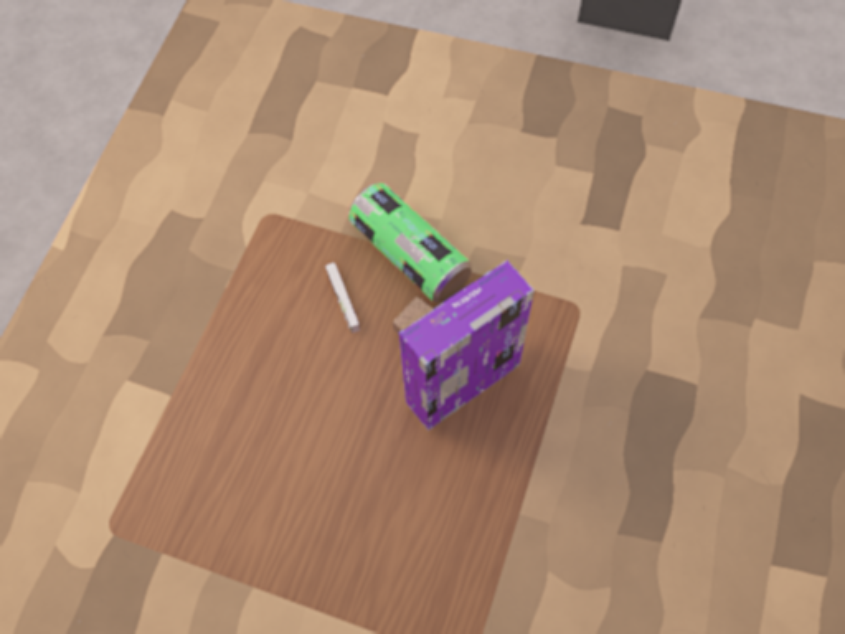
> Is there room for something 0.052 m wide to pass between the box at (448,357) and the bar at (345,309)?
Yes.
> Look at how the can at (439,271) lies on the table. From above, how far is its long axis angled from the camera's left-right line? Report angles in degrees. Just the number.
47
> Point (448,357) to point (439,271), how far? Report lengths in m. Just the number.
0.157
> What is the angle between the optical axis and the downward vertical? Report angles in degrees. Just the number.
26
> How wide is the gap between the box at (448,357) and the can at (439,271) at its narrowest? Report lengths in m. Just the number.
0.059
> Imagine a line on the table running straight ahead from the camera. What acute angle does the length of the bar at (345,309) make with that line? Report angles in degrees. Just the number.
19
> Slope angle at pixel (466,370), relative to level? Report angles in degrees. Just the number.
90
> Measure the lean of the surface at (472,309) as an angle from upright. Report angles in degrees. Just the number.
90
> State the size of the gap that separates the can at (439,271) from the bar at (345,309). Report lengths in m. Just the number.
0.042
